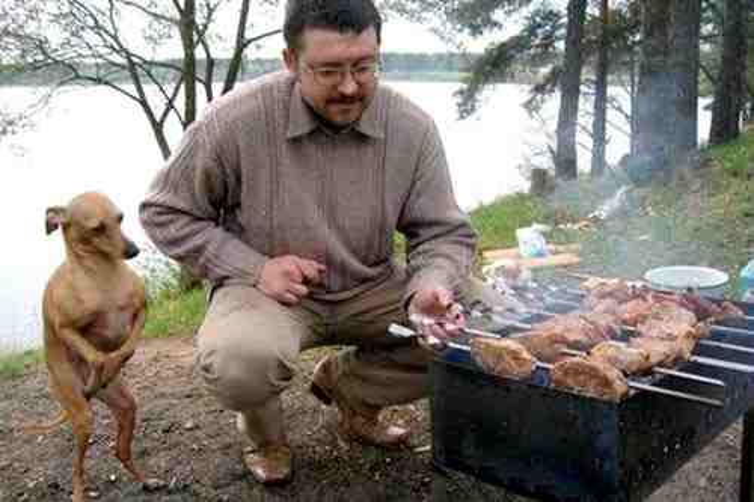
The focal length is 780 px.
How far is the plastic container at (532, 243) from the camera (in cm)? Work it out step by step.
Opposite edges: (529, 226), (535, 257)
Physical span ≈ 26.7 cm
Span in pixels = √((535 - 529)² + (257 - 226)²) = 32 px
Distance from the camera = focal length × physical span / span in pixels = 780 × 26.7 / 32 = 650.8 cm
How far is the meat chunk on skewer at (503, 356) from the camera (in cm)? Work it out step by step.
Opposite edges: (470, 351), (537, 362)
Physical span ≈ 18.6 cm
Span in pixels = √((537 - 470)² + (362 - 351)²) = 68 px
Distance from the camera = focal length × physical span / span in pixels = 780 × 18.6 / 68 = 213.4 cm
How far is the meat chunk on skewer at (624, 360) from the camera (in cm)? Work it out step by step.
Opposite edges: (591, 348), (651, 366)
Physical span ≈ 17.2 cm
Span in pixels = √((651 - 591)² + (366 - 348)²) = 63 px
Distance from the camera = focal length × physical span / span in pixels = 780 × 17.2 / 63 = 213.0 cm
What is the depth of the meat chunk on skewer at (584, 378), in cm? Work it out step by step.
Opposite edges: (551, 367), (628, 387)
Physical span ≈ 20.4 cm
Span in pixels = √((628 - 551)² + (387 - 367)²) = 80 px
Distance from the camera = focal length × physical span / span in pixels = 780 × 20.4 / 80 = 198.9 cm
